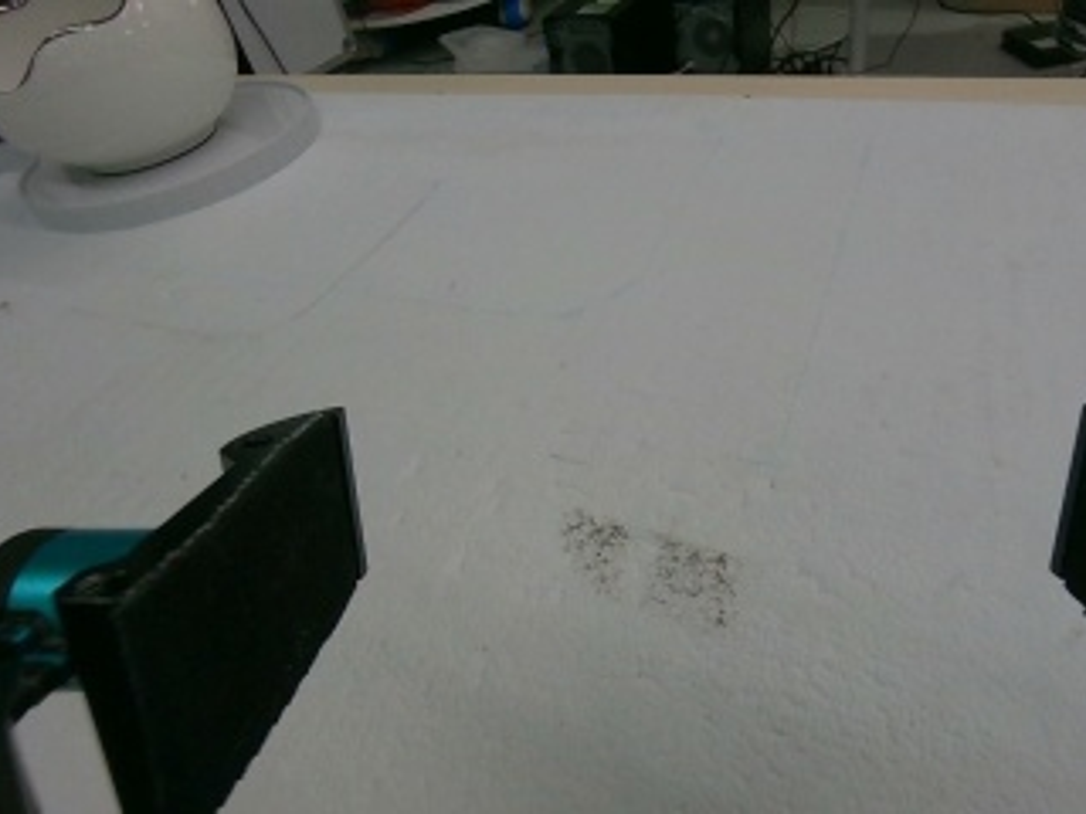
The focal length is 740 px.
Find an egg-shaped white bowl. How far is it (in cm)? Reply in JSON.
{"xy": [117, 106], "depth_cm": 36.8}
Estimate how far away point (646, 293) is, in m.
0.28
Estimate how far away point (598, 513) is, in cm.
21.1
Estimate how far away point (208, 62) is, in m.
0.39
